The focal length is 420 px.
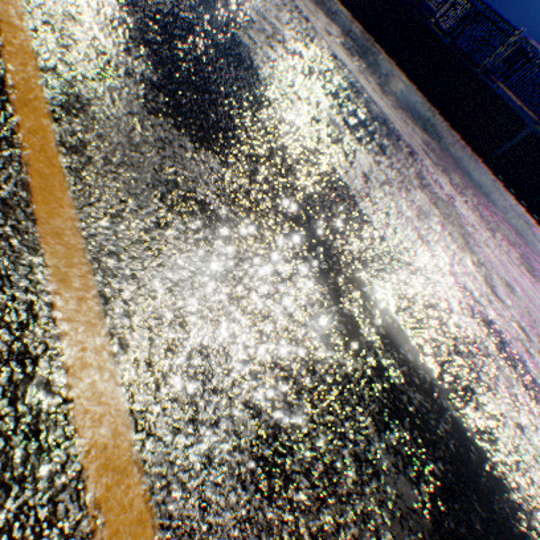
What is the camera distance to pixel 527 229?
9.62m

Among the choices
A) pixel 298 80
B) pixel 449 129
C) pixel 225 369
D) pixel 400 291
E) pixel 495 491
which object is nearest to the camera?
pixel 225 369

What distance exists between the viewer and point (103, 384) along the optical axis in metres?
1.00

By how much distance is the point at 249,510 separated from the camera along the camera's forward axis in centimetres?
109

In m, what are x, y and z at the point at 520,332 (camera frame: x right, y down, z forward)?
(2.13, 0.55, 4.04)

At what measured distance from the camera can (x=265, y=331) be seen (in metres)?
1.57

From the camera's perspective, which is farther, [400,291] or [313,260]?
[400,291]

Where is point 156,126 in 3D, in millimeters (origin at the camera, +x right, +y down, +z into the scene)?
(-534, -669, 1916)

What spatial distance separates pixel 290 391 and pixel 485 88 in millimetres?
13910

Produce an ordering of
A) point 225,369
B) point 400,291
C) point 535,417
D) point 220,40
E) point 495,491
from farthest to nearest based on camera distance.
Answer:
point 220,40
point 535,417
point 400,291
point 495,491
point 225,369

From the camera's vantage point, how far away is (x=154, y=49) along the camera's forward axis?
2.42 meters

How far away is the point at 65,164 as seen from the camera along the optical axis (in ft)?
4.43

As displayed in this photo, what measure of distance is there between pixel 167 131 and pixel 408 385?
1.63m

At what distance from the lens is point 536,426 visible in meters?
2.88

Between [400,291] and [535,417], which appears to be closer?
[400,291]

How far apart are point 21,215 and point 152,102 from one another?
1.14 meters

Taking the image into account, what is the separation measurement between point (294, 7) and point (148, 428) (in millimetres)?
8171

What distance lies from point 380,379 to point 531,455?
1242mm

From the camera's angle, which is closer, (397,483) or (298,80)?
(397,483)

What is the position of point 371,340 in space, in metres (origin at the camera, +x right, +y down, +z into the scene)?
(0.46, 0.33, 2.09)

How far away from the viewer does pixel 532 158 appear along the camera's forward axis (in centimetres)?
1203

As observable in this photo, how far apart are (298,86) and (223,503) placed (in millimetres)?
3943

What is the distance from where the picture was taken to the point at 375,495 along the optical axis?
1459 millimetres
